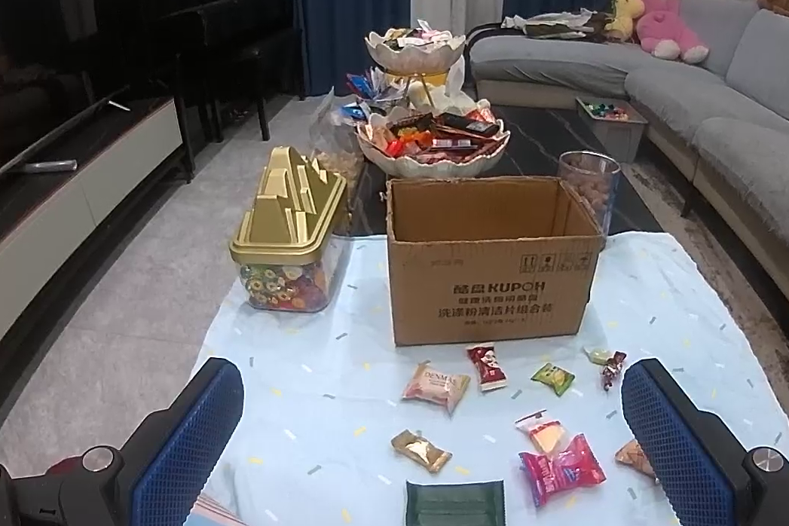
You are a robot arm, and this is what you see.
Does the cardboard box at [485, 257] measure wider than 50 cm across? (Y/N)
N
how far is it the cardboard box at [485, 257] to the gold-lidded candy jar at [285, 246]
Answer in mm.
~244 mm
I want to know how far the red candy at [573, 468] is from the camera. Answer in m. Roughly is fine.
~0.38 m
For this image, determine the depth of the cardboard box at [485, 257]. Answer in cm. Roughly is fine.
~48 cm
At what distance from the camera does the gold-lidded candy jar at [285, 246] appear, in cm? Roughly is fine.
~55 cm
